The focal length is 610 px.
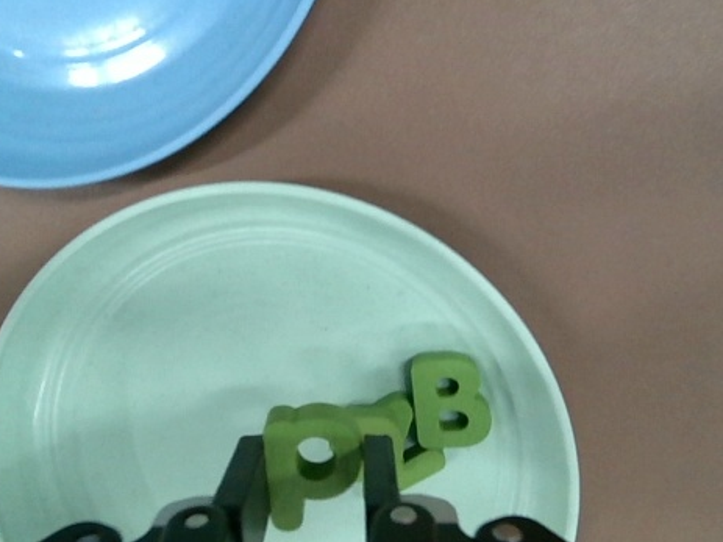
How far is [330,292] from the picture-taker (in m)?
0.20

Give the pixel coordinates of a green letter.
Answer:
[308,458]

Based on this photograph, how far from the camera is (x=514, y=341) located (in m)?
0.18

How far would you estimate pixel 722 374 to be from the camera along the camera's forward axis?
0.661 feet

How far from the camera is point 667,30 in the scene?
18.1cm

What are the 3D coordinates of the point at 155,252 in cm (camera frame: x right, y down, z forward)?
(-6.8, -0.6, 19.7)

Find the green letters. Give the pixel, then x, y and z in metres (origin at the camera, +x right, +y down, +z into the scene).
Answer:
[441, 408], at (0.026, 0.045, 0.199)

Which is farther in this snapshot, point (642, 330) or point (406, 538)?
point (642, 330)

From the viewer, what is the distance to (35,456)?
0.21m

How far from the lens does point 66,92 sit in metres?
0.20

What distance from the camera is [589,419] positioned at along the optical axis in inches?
8.25

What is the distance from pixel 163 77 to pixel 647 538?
229mm

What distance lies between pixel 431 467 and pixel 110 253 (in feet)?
0.42

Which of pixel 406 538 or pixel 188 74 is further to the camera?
pixel 188 74

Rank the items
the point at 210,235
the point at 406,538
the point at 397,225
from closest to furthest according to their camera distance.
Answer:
the point at 406,538
the point at 397,225
the point at 210,235

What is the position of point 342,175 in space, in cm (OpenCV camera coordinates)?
(-0.6, -3.2, 20.0)

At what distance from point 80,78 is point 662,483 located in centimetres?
24.1

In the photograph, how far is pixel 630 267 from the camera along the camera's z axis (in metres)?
0.20

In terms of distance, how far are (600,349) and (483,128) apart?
0.08 meters
